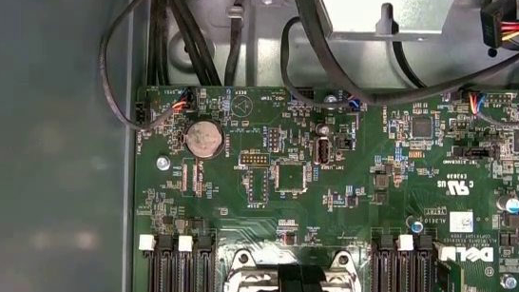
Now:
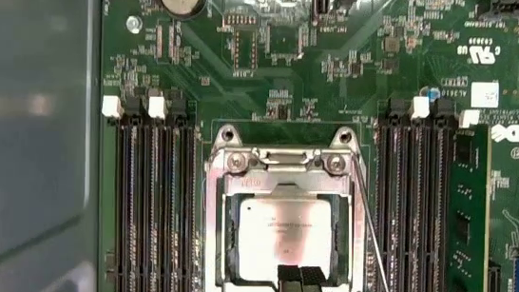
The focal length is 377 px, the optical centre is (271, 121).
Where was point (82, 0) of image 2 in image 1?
[120, 150]
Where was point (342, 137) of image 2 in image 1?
[341, 259]
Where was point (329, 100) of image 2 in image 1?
[329, 227]
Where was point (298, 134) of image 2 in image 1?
[303, 257]
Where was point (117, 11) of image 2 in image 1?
[148, 152]
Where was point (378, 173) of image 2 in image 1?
[372, 291]
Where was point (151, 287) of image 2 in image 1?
out of view
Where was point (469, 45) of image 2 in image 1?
[447, 179]
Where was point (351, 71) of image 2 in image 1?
[347, 203]
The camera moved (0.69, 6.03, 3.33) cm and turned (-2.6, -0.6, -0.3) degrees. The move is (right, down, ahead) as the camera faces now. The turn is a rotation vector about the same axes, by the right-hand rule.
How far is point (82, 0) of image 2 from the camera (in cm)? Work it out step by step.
In image 1: (120, 150)
Lens distortion: small
With the camera's turn undone = (120, 150) rotated by (2.6, 0.6, 0.3) degrees = (125, 132)
Shift in y = 132 - 0 = 132 px
Pixels from centre = 132 - 121 = 11 px
Depth = (focal length * move down - pixels from centre * move ahead) / shift = (377 * 6.03 - 11 * 3.33) / 132 = (2273.31 - 36.63) / 132 = 2236.68 / 132 = 16.9 cm
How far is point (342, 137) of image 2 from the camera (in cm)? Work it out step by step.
In image 1: (341, 259)
Lens distortion: small
With the camera's turn undone = (341, 259) rotated by (2.6, 0.6, 0.3) degrees = (343, 241)
Shift in y = 241 - 137 = 104 px
Pixels from centre = 241 - 121 = 120 px
Depth = (focal length * move down - pixels from centre * move ahead) / shift = (377 * 6.03 - 120 * 3.33) / 104 = (2273.31 - 399.6) / 104 = 1873.71 / 104 = 18.0 cm
